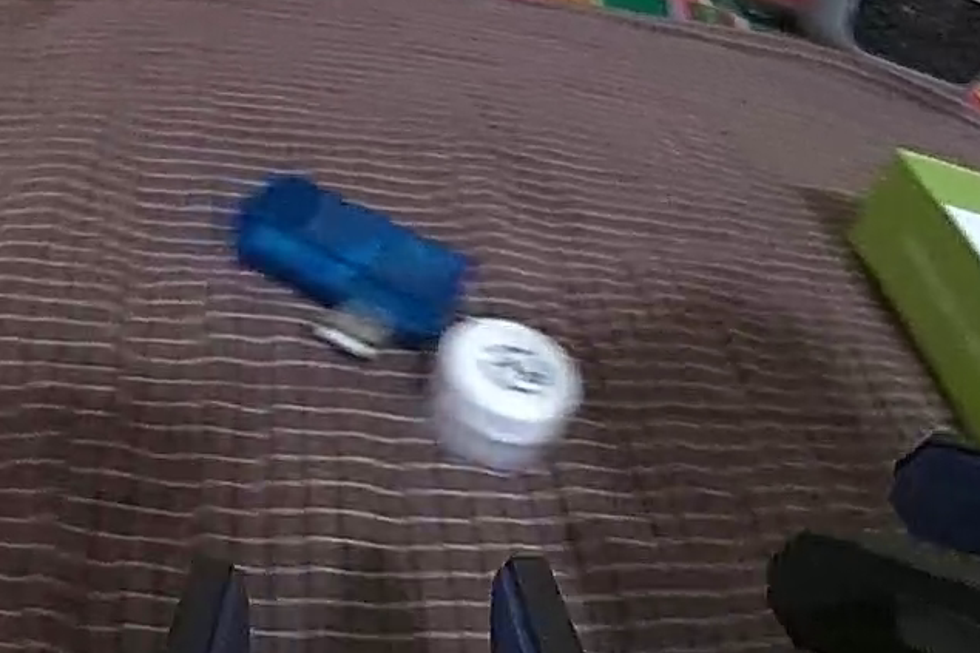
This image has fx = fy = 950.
Seen from the wrist camera, is moving the green box near (960, 270) toward the white bottle a move to the right or to the left?
Left
Against the green box near (960, 270), is the white bottle down or up in the picture?
Down
Is the white bottle too wide to grasp if the fingers open to 0.66 in?
Yes
